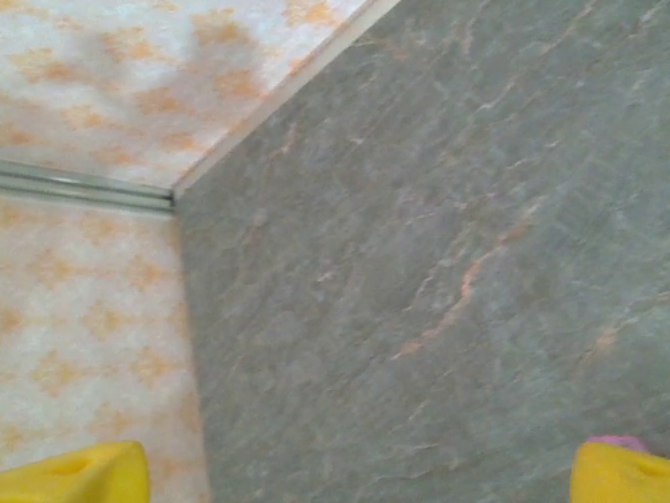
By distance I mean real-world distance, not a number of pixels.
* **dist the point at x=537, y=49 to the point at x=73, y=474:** 407 millimeters
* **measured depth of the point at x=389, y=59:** 500 millimeters
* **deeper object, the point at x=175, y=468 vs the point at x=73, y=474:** The point at x=175, y=468
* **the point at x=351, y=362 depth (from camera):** 504 millimeters
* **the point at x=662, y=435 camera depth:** 305 millimeters
